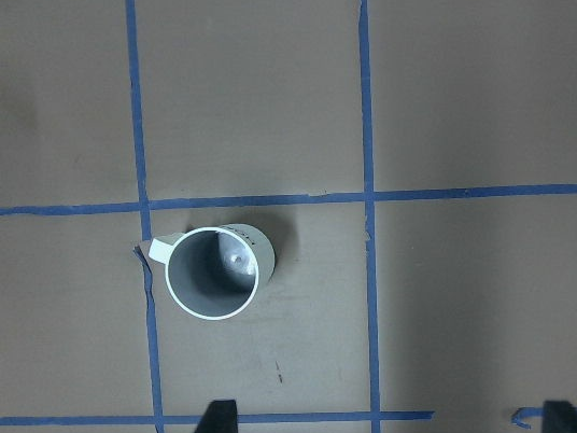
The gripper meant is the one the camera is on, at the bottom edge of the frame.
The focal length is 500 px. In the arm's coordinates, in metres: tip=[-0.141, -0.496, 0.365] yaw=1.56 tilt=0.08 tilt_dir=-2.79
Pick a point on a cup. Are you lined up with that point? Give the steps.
Cup: pixel (219, 266)
Spot straight below the gripper: (372, 274)
Offset right in the picture ≈ -0.165 m
Offset up in the picture ≈ 0.011 m
Picture right, in the arm's axes = (cos(yaw), sin(yaw)) = (cos(1.56), sin(1.56)) = (0.011, 1.000)
Picture up, in the arm's axes = (-sin(yaw), cos(yaw)) = (-1.000, 0.011)
Move = offset right × picture right + offset up × picture up = -0.165 × (0.011, 1.000) + 0.011 × (-1.000, 0.011) = (-0.013, -0.165) m
Target = tip + move = (-0.141, -0.496) + (-0.013, -0.165) = (-0.154, -0.661) m
Distance to move = √((-0.013)² + (-0.165)²) = 0.166 m
Lined up (within 0.02 m)? 0.166 ≥ 0.02, so no
